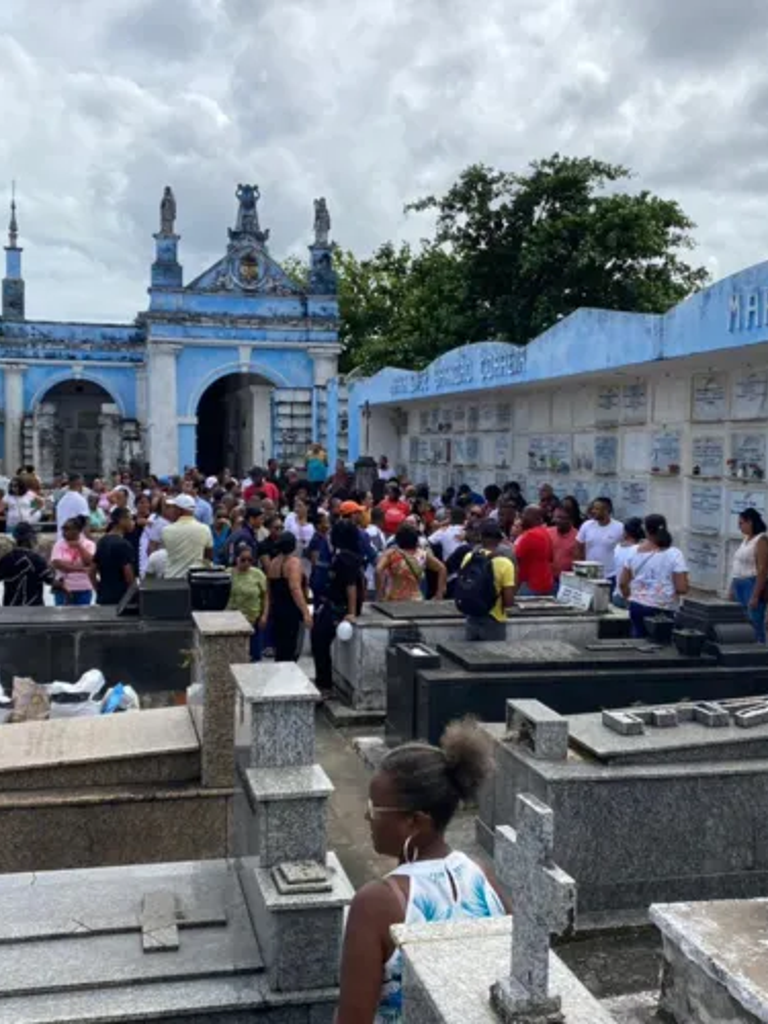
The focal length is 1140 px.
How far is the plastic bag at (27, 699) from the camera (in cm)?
726.2
